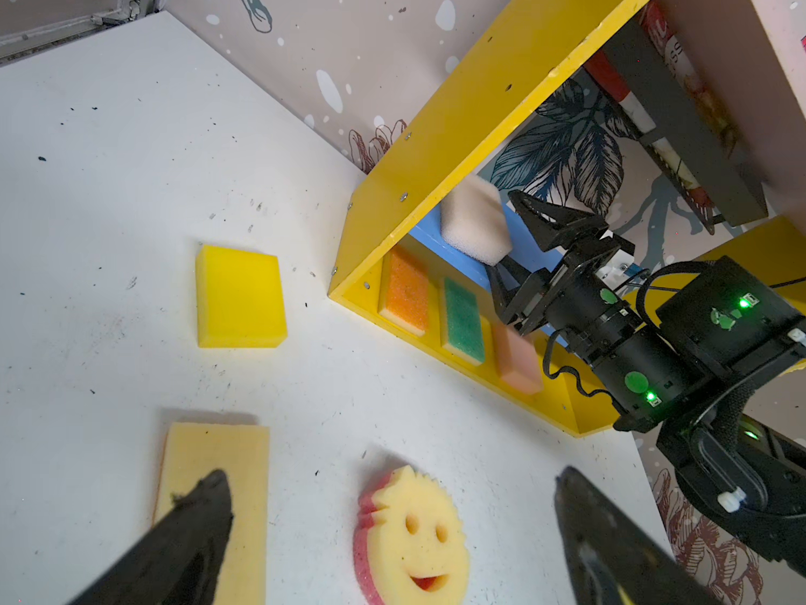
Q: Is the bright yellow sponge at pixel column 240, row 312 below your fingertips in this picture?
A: no
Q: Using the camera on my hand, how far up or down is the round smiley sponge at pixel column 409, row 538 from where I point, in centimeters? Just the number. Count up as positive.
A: -22.9
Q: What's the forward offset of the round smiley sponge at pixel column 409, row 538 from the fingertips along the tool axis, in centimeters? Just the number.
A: 11.7
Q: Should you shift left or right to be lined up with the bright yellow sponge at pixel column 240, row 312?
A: left
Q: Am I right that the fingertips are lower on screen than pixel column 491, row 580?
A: no
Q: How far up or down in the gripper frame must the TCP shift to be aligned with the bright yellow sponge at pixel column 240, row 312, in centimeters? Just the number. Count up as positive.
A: -8.2
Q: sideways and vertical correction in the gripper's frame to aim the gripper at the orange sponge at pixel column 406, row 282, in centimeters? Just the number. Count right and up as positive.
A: 2.5, -13.7
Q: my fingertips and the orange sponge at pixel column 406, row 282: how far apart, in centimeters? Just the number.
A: 39.4
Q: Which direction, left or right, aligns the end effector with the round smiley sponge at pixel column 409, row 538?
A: right
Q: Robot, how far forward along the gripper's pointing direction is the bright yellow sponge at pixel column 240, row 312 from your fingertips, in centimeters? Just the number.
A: 21.2
